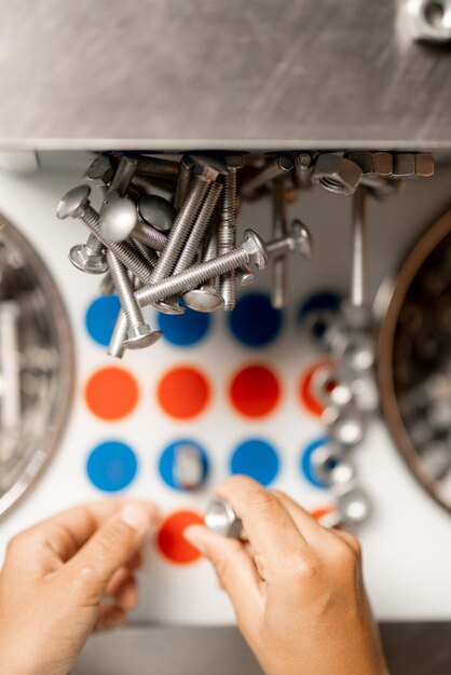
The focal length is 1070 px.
1. Say how far the hex nut at [337, 174] is from point [164, 440]. (Unit: meters) Format: JSON
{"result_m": 0.206}
2. Is the hex nut at [337, 174] in excess of 0.82 m from the lens? Format: JSON
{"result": false}
3. the depth at point [2, 491]? (Unit: meters) Format: JSON
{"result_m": 0.539}
4. dist point [162, 59] to point [2, 491]? (Unit: meters) Format: JSON
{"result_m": 0.273}
5. Compute the depth of point [164, 440] in camera coordinates. (Unit: meters) Format: JSON
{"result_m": 0.545}
6. Distance of point [277, 444] from camera < 0.4 m? Format: JSON
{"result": false}
